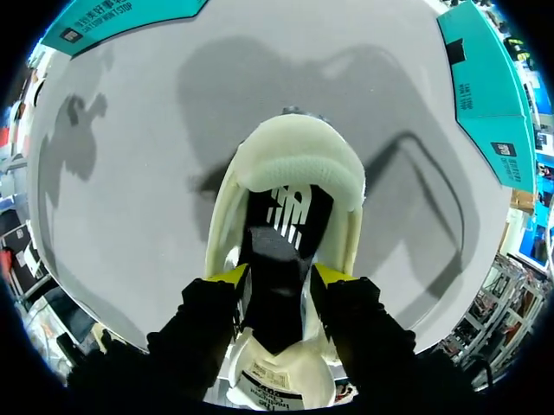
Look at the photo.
### Estimate the camera's range to the surface at (166, 175).
about 0.161 m

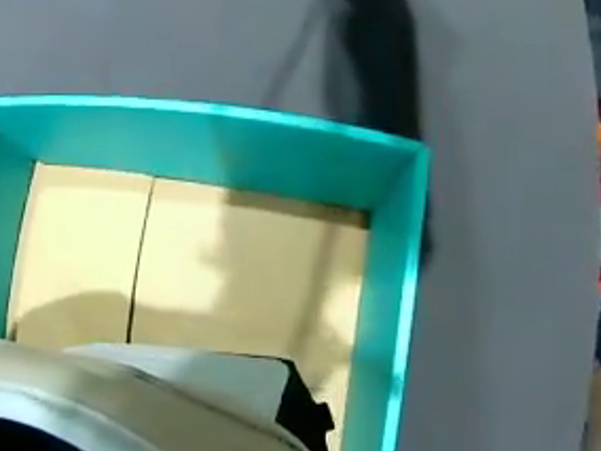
### Estimate the camera's range to the surface at (51, 60).
about 0.455 m

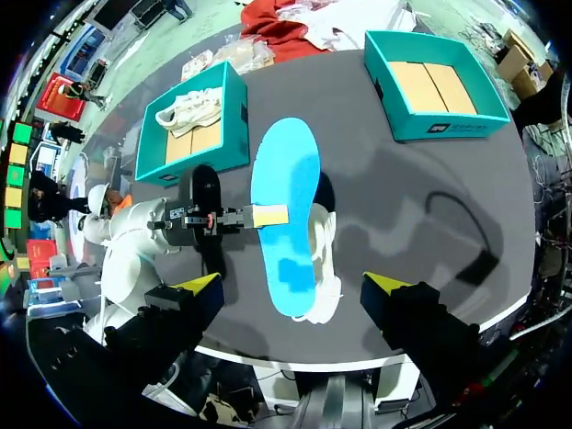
### Estimate the camera's range to the insole located at (289, 170).
about 0.236 m

